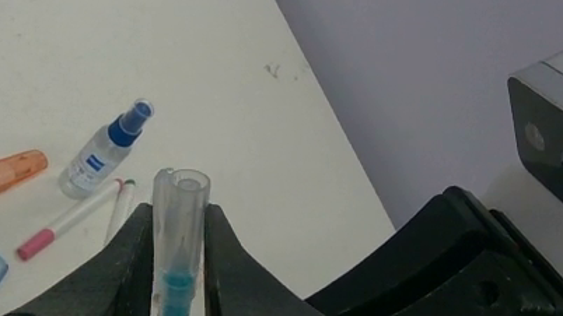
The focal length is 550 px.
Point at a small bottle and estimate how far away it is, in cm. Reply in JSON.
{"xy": [114, 140], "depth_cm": 42.8}
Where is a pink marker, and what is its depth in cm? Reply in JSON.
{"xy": [107, 192], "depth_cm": 50.6}
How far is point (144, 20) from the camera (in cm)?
66.7
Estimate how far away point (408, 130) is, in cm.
78.8
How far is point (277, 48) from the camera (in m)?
0.816
